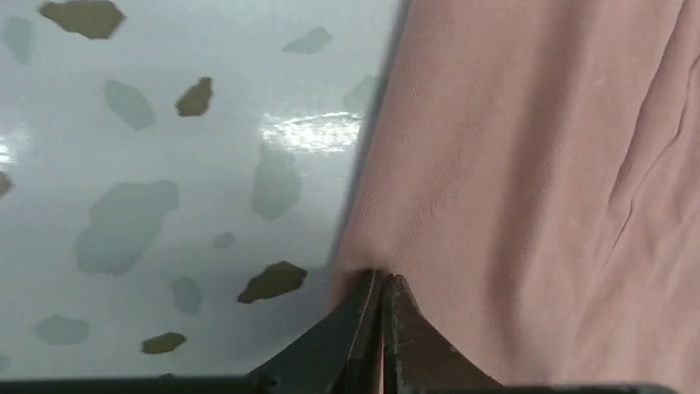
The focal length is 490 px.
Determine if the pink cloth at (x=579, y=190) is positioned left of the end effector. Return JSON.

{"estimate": false}

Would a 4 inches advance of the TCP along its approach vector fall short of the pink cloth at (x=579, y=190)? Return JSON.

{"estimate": false}

